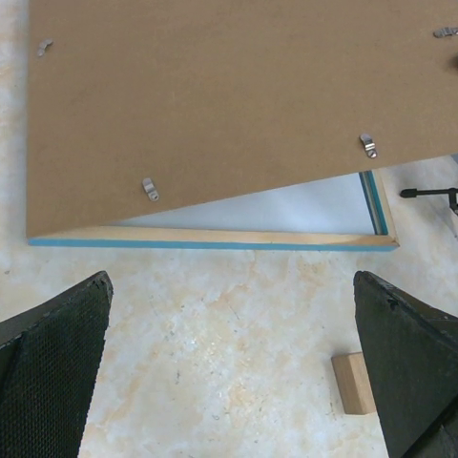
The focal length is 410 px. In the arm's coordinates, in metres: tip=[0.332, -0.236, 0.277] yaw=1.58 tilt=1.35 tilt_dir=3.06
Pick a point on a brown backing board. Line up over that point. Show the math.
Brown backing board: pixel (213, 97)
Going straight down, the gripper lands at: (122, 372)
Gap right in the picture ≈ 0.032 m
Gap up in the picture ≈ 0.216 m
Picture right, in the arm's axes = (cos(yaw), sin(yaw)) = (cos(1.58), sin(1.58)) = (-0.009, 1.000)
Picture up, in the arm's axes = (-sin(yaw), cos(yaw)) = (-1.000, -0.009)
Move = gap right * picture right + gap up * picture up = 0.032 * (-0.009, 1.000) + 0.216 * (-1.000, -0.009) = (-0.216, 0.030) m
Target = tip + move = (0.332, -0.236) + (-0.216, 0.030) = (0.116, -0.206) m
Distance to move = sqrt((-0.216)^2 + 0.030^2) = 0.218 m
Lined up before moving (within 0.02 m)? 0.218 >= 0.02, so no
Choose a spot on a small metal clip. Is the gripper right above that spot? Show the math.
Small metal clip: pixel (149, 186)
Going straight down, the gripper lands at: (122, 372)
Gap right in the picture ≈ -0.009 m, after correcting for the viewing angle (in raw pixels, the point is right of the landing spot)
Gap up in the picture ≈ 0.135 m
Picture right, in the arm's axes = (cos(yaw), sin(yaw)) = (cos(1.58), sin(1.58)) = (-0.009, 1.000)
Picture up, in the arm's axes = (-sin(yaw), cos(yaw)) = (-1.000, -0.009)
Move = gap right * picture right + gap up * picture up = -0.009 * (-0.009, 1.000) + 0.135 * (-1.000, -0.009) = (-0.135, -0.010) m
Target = tip + move = (0.332, -0.236) + (-0.135, -0.010) = (0.197, -0.246) m
Distance to move = sqrt((-0.135)^2 + (-0.010)^2) = 0.135 m
Lined up (within 0.02 m)? 0.135 >= 0.02, so no
